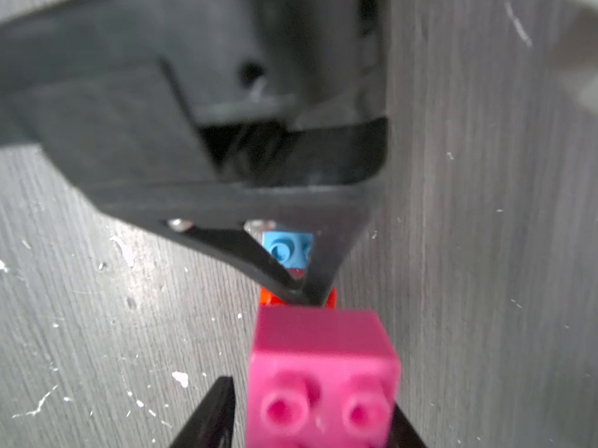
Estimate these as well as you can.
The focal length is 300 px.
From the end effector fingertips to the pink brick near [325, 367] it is 1.5 inches.
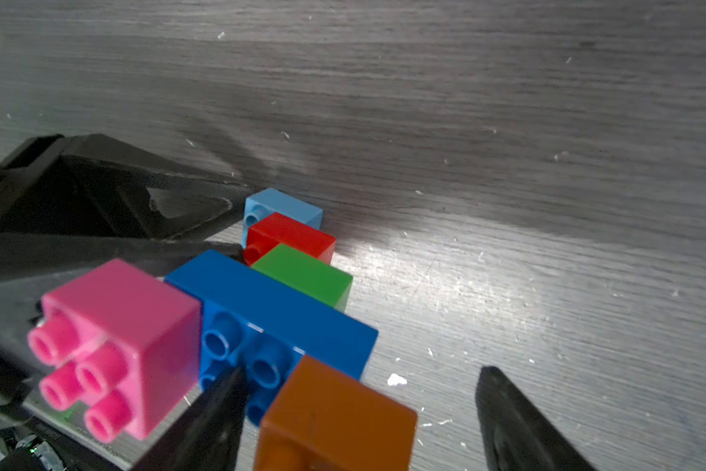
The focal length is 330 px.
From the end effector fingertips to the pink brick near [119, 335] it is 2.6 inches.
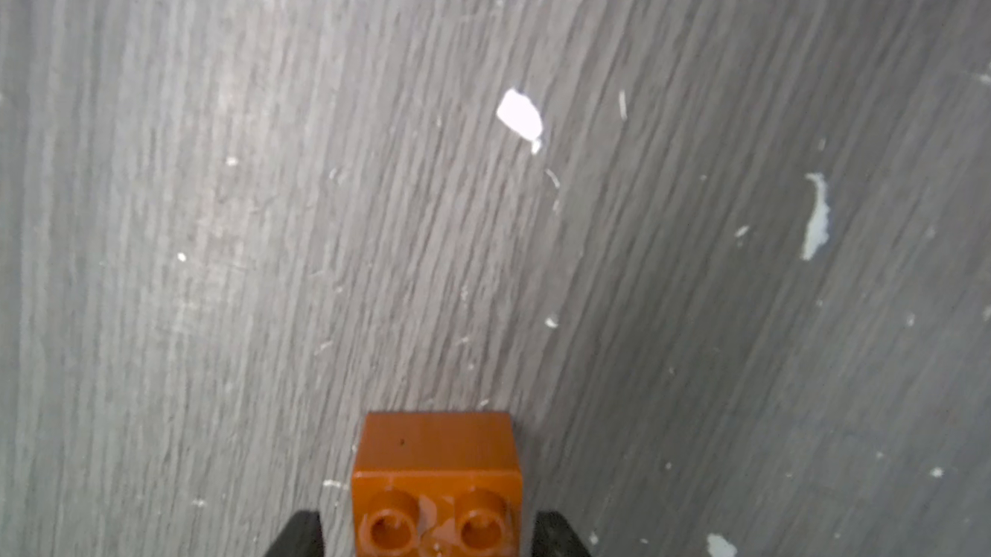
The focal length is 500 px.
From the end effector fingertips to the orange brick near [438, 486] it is 0.5 inches.
